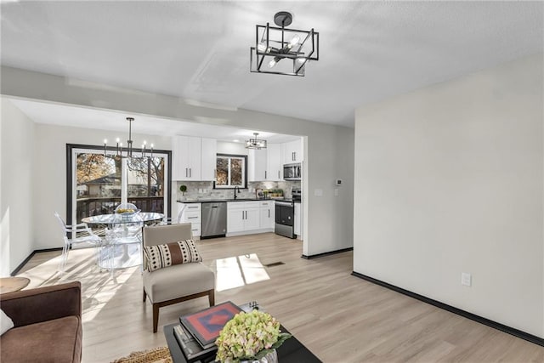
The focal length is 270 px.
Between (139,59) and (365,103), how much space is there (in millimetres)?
2886

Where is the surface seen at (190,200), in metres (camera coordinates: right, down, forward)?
(-2.02, 0.47, 6.76)

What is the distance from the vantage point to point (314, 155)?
494cm

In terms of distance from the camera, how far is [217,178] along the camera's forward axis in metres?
7.35

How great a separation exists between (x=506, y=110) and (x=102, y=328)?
4316 mm

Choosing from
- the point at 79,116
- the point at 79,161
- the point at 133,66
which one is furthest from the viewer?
the point at 79,161

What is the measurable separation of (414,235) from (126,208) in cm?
489

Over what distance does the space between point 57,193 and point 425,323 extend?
6529 mm

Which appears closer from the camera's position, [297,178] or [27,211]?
[27,211]

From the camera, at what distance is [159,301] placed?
8.38ft

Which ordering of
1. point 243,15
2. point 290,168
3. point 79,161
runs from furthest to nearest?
point 290,168
point 79,161
point 243,15

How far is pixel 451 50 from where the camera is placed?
232 cm

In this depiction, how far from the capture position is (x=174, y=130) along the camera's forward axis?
5852mm

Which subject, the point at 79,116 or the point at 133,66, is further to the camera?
the point at 79,116

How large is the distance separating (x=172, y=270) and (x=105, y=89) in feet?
7.00

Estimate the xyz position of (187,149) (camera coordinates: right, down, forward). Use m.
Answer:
(-2.04, -0.78, 6.54)

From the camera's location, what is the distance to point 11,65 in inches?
102

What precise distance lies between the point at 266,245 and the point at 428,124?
3.92 metres

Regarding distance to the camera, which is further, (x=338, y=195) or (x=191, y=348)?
(x=338, y=195)

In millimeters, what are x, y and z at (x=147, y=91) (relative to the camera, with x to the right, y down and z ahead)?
(-1506, -1089, 3283)

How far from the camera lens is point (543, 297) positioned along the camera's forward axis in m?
2.32

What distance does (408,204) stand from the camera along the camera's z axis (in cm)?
337

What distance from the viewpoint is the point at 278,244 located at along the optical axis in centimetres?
598
